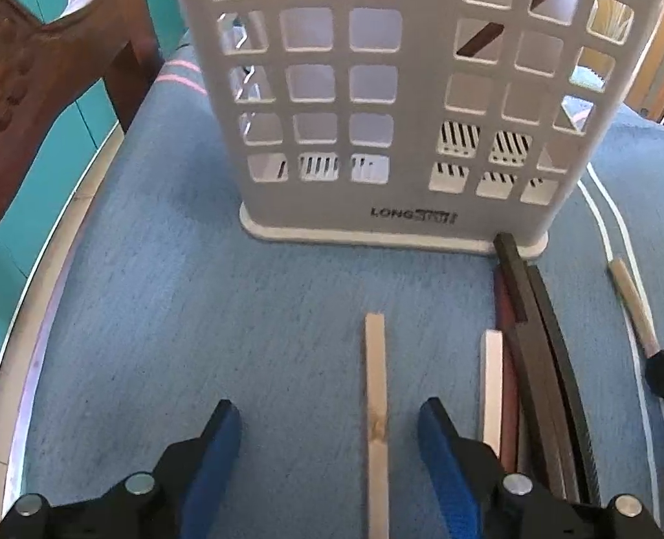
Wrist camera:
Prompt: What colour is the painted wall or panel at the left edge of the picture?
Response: Teal

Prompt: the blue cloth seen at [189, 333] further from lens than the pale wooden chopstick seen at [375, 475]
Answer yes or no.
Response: Yes.

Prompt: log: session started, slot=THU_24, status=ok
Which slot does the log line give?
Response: THU_24

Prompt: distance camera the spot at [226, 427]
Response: About 0.096 m.

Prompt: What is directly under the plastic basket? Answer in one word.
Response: Cloth

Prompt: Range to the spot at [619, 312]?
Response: About 0.127 m.

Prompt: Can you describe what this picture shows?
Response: A gripper's two jaws reach over a blue cloth-covered surface with several light and dark wooden sticks on it, in front of a plastic basket with square holes.

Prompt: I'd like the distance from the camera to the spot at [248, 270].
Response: About 0.140 m.

